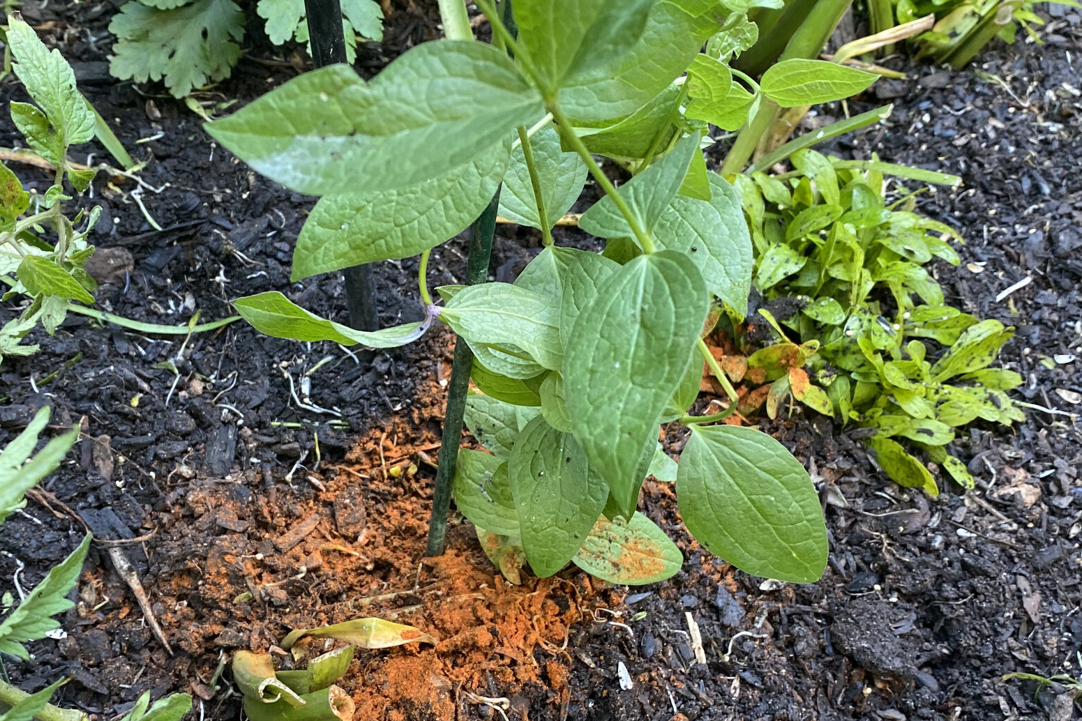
- the broad green leaf at <382, 121>/the black plastic stake at <324, 40> closer to camera: broad green leaf
- the spot at pixel <139, 652> depth estimate (millimetres): 557
- the spot at pixel <74, 519> or the spot at pixel <323, 167> farther away: spot at pixel <74, 519>
- camera range to the spot at pixel <1023, 679> (millimetres): 594
- Euclidean distance the black plastic stake at <324, 40> to the broad green leaf at <382, 121> (millimetres): 227
- line length the spot at pixel <74, 519> to the spot at pixel <323, 167> (millimetres): 310
